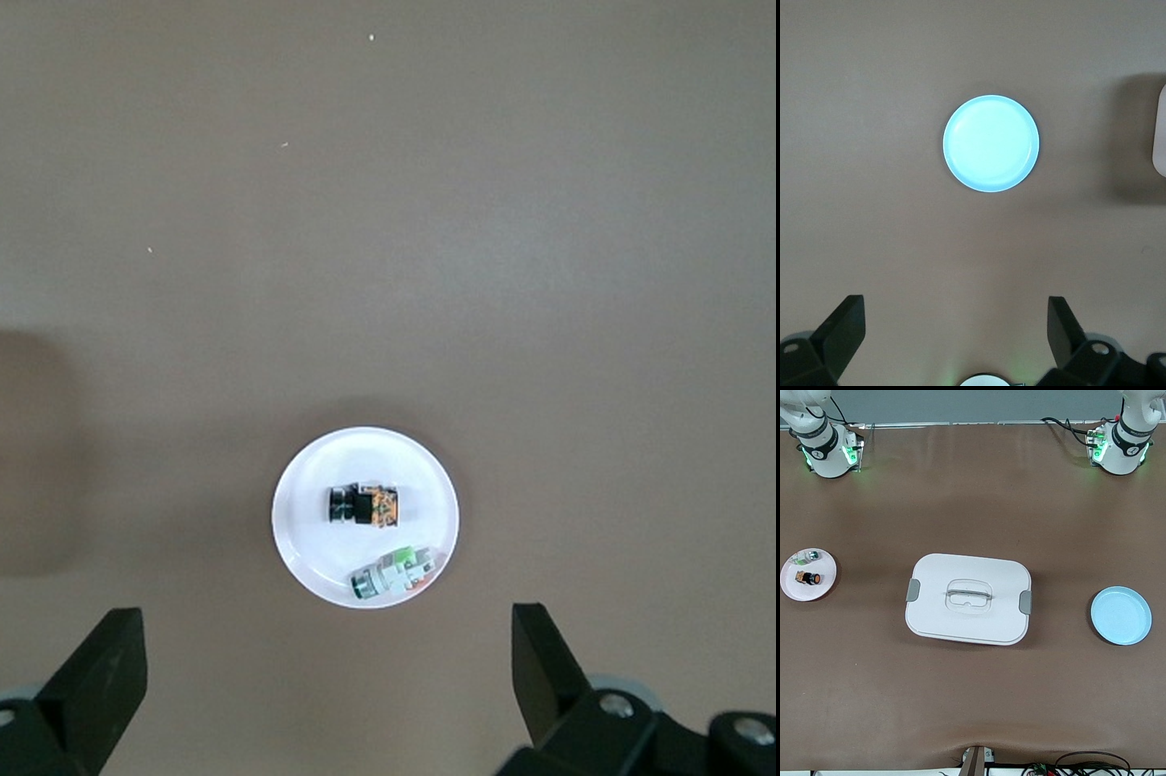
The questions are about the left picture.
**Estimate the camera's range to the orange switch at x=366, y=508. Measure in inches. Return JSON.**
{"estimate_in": 23.7}

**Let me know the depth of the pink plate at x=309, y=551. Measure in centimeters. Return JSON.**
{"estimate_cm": 63.4}

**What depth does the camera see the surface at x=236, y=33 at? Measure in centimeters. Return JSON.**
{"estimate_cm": 59.0}

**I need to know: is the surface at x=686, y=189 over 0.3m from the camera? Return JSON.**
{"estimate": true}

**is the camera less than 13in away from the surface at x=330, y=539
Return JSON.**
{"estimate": false}

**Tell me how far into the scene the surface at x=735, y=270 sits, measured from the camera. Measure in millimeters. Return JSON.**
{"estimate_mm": 608}

